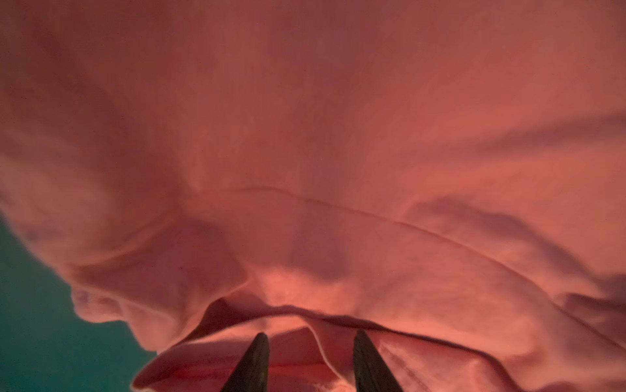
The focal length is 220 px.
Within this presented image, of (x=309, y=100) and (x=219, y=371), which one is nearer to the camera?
(x=309, y=100)

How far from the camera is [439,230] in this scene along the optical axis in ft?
0.266

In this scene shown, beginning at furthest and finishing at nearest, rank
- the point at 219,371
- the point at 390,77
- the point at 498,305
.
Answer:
the point at 219,371
the point at 498,305
the point at 390,77

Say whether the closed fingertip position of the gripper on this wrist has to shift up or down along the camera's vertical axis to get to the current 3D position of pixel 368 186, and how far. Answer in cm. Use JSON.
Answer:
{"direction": "up", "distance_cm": 5.7}

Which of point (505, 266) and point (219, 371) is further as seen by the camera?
point (219, 371)

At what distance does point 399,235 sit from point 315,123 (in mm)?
51

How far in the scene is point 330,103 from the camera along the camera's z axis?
0.065 metres

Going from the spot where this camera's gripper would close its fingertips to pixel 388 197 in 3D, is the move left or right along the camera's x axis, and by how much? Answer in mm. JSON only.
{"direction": "right", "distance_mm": 29}

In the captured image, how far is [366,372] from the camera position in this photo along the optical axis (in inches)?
2.76

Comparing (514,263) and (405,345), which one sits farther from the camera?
(405,345)

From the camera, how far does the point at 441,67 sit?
2.30 inches

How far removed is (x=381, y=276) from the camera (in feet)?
0.292

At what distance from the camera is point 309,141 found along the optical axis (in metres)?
0.071

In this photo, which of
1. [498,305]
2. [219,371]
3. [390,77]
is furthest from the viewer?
[219,371]

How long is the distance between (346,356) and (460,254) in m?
0.063

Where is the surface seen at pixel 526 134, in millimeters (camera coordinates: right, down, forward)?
(61, -19, 62)

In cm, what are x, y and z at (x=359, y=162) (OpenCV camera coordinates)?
(1.6, -1.3, 7.2)

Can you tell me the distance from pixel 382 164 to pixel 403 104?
17 millimetres

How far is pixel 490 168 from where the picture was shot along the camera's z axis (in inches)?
2.65

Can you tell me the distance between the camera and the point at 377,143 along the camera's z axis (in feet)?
0.228

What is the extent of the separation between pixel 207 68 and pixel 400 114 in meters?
0.057

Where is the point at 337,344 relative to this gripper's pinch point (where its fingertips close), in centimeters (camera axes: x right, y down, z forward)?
(1.3, 0.8, 0.5)

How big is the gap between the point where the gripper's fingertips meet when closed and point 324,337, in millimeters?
10

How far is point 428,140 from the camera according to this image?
6.7 cm

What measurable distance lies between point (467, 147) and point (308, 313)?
0.086 meters

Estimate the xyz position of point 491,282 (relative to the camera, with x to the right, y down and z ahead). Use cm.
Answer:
(6.9, 2.7, 8.3)

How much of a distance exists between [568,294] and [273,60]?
126 millimetres
